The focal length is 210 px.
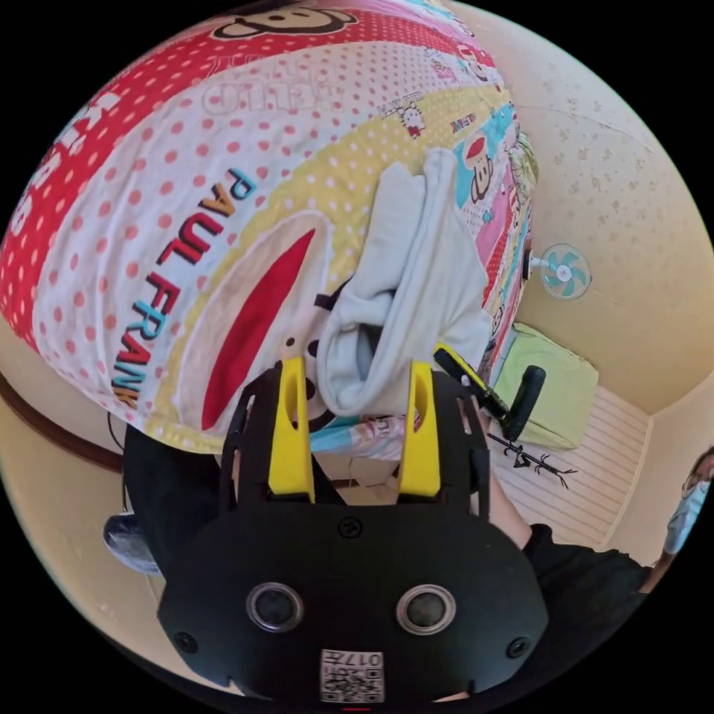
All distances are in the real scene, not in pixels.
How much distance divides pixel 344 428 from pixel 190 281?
8.28 inches

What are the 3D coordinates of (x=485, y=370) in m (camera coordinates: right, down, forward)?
(0.539, 0.029, 0.801)

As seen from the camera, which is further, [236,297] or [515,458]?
[515,458]

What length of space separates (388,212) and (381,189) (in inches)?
0.96

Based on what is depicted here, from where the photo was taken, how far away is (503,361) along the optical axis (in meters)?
1.781

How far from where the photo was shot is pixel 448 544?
40 millimetres

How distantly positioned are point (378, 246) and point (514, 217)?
2.892ft

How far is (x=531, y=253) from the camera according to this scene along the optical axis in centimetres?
99.1

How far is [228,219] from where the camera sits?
89mm

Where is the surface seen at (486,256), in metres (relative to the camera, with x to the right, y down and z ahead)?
(0.329, -0.274, 0.439)

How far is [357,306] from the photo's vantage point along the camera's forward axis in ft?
0.537

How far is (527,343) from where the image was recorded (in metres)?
1.725

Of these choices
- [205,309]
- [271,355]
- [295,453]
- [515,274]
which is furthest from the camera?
[515,274]

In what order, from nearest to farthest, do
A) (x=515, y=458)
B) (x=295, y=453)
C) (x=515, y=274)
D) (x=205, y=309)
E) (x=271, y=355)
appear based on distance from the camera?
(x=295, y=453), (x=205, y=309), (x=271, y=355), (x=515, y=274), (x=515, y=458)

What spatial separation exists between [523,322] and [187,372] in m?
2.539

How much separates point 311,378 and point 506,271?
2.847 ft

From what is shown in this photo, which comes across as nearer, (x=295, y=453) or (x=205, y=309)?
(x=295, y=453)

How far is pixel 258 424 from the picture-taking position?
0.080 metres

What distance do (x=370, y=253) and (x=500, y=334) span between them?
1050 millimetres

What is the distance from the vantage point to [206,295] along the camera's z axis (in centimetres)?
9.6

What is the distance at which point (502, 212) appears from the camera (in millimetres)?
451

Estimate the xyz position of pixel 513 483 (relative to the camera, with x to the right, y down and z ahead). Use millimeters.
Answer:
(1606, 1232, 1614)

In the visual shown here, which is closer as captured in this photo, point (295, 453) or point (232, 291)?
point (295, 453)
